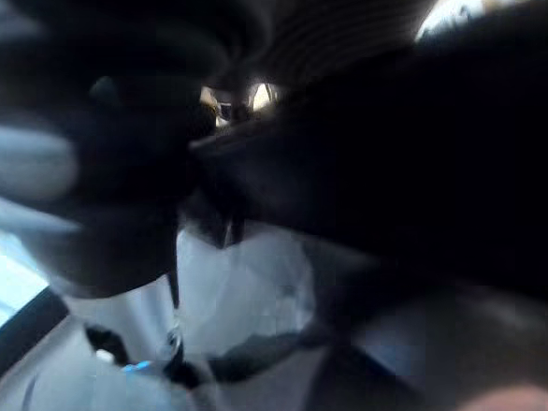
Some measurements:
What is the distance between the camera and pixel (31, 126) in mm? 44 millimeters
Where along the depth axis is pixel (491, 78), counting from the camera in mm? 35 millimeters
please estimate depth for pixel (7, 54)
(Unit: mm) 41 millimeters
Q: distance between pixel (114, 253) and pixel (439, 321) in mm? 75 millimeters
Distance of pixel (114, 253) from the lens in mm? 66 millimeters
What's the depth of pixel (205, 58) in this frame in mm? 52 millimeters
What distance separates pixel (491, 78) from pixel (205, 58) in mm? 44 millimeters
Compute the depth of pixel (439, 321) in camera coordinates. (Unit: mm) 58 millimeters
